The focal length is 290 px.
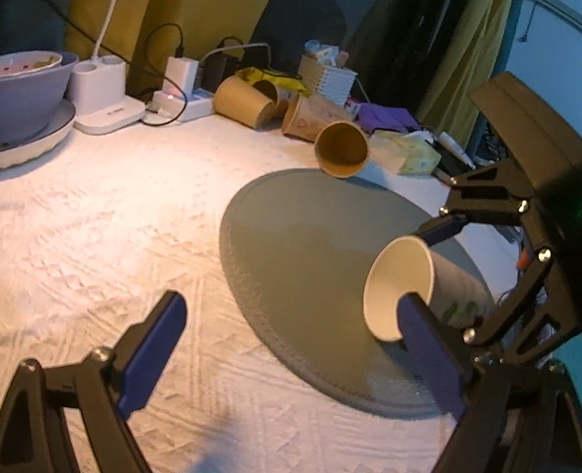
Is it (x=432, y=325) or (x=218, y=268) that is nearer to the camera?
(x=432, y=325)

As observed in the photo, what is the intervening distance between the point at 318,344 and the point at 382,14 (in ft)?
4.187

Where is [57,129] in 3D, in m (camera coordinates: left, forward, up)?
(0.245, 0.215, 0.107)

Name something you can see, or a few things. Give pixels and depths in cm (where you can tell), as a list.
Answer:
- plate (11, 155)
- tissue pack (410, 153): 45.0 cm
- cup (400, 285): 19.8 cm
- mat (305, 243): 25.5 cm
- power strip (178, 103): 35.7 cm

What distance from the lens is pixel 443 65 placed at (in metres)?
0.925

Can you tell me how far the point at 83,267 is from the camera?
15.6cm

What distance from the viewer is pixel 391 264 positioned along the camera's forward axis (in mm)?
204

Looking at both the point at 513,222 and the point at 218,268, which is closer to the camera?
the point at 513,222

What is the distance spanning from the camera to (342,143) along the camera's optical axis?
0.377m

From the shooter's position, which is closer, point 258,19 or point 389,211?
point 389,211

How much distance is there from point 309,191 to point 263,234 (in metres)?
0.104

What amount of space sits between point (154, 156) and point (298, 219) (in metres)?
0.169

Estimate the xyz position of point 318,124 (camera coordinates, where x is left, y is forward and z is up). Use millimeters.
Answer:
(-43, 418, 171)

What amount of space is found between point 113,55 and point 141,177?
20.9cm

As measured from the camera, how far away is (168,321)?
0.315 ft

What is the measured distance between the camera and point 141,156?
0.896ft

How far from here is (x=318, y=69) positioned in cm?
51.9

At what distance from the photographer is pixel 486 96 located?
0.343 feet
